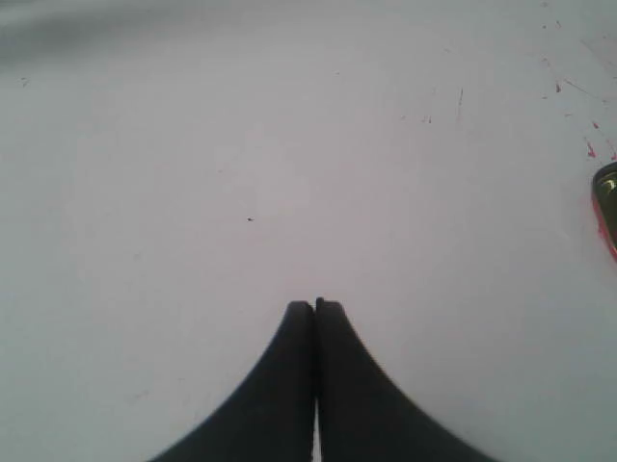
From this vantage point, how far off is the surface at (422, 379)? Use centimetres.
21 cm
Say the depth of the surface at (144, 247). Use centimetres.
28 cm
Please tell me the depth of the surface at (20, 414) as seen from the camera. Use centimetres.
22 cm
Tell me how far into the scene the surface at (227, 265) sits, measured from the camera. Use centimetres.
26 cm
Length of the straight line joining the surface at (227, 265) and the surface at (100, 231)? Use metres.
0.09 m
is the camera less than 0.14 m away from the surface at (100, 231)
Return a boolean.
false
